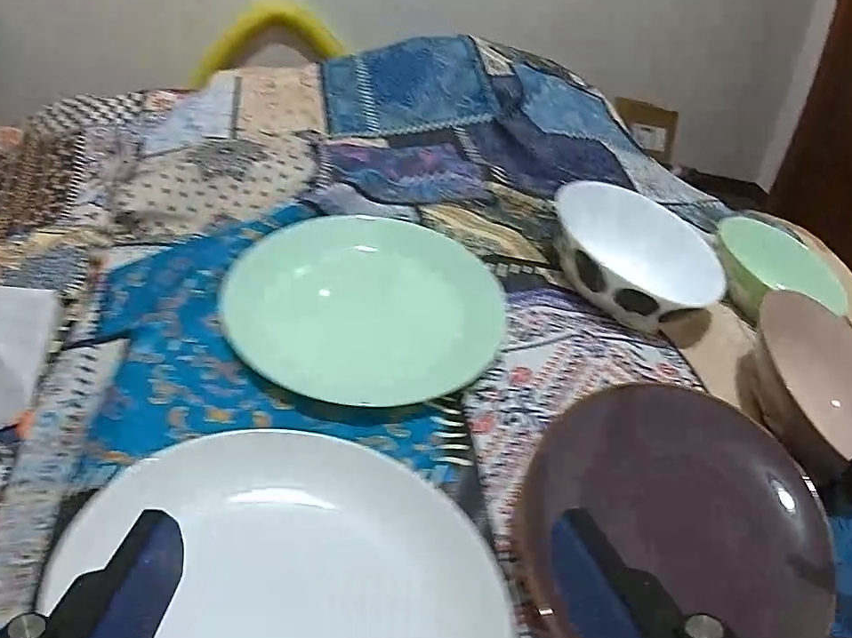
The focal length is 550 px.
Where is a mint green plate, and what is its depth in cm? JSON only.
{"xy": [360, 309], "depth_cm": 36.0}
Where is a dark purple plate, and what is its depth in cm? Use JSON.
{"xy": [685, 501], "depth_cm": 25.1}
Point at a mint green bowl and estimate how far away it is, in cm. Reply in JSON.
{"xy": [778, 261], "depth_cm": 42.2}
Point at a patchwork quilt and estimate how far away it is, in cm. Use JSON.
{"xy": [187, 198], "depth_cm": 56.1}
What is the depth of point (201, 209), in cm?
56.6
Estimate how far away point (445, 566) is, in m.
0.230
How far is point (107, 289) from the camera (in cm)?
39.1
